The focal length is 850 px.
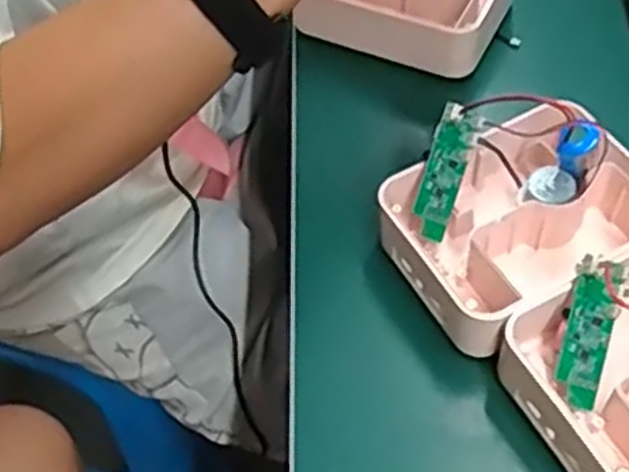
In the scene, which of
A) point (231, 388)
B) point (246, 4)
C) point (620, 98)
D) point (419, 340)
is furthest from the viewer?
point (231, 388)

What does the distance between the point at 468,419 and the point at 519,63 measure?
0.781ft

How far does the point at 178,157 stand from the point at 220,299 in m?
0.139

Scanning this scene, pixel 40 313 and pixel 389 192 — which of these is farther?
pixel 40 313

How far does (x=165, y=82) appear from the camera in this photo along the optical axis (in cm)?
39.1

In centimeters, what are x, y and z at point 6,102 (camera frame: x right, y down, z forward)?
(-13.4, -5.8, 37.0)

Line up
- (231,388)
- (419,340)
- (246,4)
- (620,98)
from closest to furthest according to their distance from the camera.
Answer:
(246,4) < (419,340) < (620,98) < (231,388)

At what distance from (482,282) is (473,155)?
0.226 feet

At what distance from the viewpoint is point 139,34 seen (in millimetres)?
375

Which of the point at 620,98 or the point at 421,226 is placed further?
the point at 620,98

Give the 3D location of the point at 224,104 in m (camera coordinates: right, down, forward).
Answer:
(-0.084, -0.123, 0.793)

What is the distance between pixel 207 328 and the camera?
0.629 m

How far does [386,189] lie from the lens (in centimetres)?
44.0

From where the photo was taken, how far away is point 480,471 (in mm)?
415

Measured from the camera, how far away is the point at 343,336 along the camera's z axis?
1.484ft

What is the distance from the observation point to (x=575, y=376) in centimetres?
39.1

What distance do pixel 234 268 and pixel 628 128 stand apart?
0.309m

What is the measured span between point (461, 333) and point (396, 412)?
0.184 ft

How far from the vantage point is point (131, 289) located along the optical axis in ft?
2.093

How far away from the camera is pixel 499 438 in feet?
1.349

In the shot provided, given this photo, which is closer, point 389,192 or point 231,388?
point 389,192

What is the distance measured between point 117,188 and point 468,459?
34.7 cm

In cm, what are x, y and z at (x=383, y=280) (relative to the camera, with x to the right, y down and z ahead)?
(3.7, 2.4, 44.9)
